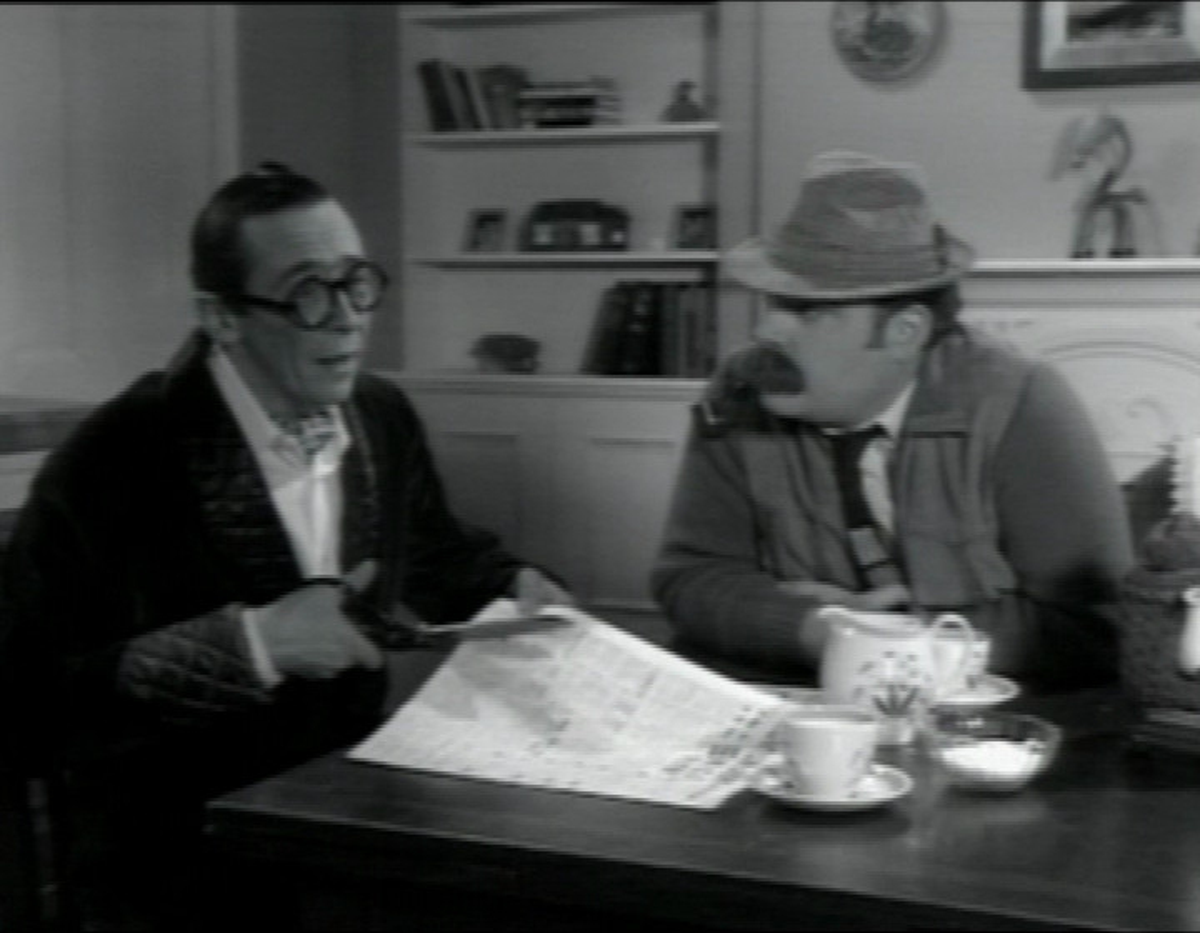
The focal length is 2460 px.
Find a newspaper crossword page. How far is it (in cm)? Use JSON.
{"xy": [582, 717], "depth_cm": 227.6}
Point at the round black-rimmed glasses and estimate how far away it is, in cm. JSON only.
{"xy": [324, 297], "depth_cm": 240.3}
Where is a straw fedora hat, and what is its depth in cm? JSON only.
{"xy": [852, 235], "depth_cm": 278.9}
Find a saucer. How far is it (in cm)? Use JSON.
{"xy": [854, 800], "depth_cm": 209.5}
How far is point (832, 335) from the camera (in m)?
2.796
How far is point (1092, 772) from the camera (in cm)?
223.9
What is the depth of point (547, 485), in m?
2.779
